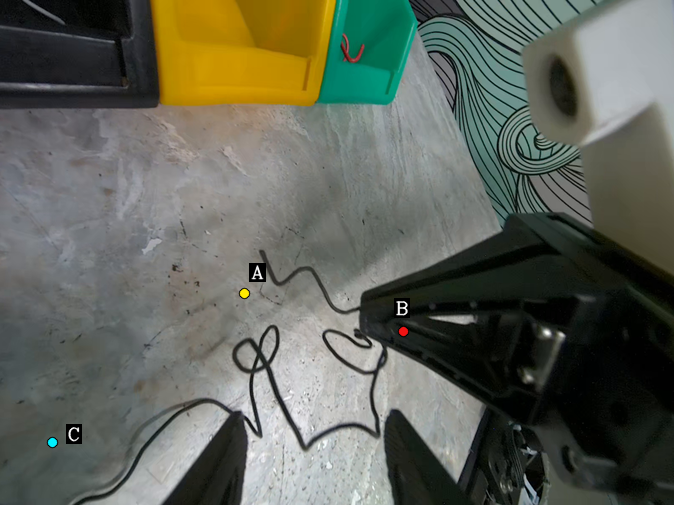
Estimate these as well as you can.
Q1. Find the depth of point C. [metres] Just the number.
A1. 0.104

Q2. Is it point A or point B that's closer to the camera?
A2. point B

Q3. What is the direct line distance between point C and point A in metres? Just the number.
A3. 0.103

